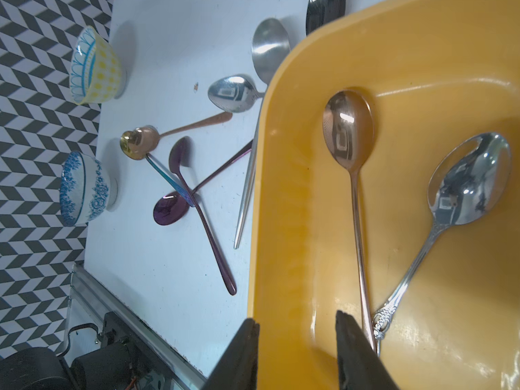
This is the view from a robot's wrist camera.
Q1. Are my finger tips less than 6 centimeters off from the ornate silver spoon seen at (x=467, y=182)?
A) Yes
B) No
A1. B

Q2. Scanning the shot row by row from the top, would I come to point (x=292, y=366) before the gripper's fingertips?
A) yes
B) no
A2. B

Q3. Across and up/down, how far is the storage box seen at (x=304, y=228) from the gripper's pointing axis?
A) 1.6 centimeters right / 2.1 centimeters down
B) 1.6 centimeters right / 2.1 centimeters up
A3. A

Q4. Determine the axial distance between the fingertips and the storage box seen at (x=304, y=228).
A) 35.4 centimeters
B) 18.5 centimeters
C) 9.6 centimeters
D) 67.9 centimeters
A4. C

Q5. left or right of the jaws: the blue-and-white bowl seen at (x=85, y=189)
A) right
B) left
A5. B

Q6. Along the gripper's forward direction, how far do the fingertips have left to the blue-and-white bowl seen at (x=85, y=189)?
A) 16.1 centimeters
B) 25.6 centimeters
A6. B

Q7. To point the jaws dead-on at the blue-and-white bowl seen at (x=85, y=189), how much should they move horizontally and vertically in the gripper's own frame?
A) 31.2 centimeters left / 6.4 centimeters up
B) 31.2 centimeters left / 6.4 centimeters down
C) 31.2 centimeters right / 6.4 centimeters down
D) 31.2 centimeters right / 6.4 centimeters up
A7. B

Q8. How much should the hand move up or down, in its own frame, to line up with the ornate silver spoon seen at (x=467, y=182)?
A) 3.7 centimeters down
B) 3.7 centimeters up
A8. B

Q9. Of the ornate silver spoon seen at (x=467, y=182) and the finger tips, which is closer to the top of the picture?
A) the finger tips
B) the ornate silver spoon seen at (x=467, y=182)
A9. B

